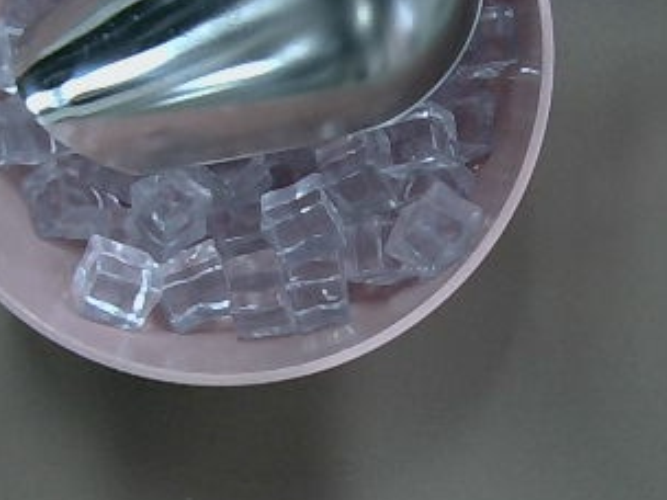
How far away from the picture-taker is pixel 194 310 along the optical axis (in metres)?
0.361

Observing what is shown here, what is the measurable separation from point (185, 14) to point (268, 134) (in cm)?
4.4

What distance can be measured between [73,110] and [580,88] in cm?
19.4

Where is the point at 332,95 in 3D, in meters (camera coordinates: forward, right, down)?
(0.321, 0.000, -0.048)

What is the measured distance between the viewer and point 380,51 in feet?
1.020

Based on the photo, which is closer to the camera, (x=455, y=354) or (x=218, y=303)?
(x=218, y=303)

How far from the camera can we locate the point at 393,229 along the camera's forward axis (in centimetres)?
34.7

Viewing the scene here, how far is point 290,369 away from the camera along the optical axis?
309 mm

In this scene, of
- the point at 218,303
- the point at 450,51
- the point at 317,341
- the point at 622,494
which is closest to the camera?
the point at 450,51

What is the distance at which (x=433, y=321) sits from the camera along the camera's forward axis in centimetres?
40.1

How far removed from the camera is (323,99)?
1.055 feet

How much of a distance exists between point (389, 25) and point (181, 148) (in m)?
0.081

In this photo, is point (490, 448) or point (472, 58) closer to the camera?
point (472, 58)

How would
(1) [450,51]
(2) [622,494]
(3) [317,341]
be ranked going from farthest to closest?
(2) [622,494] → (3) [317,341] → (1) [450,51]

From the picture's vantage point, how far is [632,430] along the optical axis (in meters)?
0.388

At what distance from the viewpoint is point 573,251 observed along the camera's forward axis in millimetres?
398

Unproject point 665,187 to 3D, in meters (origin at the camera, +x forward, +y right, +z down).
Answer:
(0.397, 0.133, -0.025)

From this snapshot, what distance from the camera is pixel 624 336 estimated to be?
39.2cm

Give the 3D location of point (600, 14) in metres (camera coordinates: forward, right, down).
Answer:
(0.408, 0.107, -0.095)

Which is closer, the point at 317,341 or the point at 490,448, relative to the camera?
the point at 317,341

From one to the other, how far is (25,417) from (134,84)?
15.9 cm

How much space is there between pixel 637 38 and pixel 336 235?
0.155m

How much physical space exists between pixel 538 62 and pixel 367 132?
2.50 inches
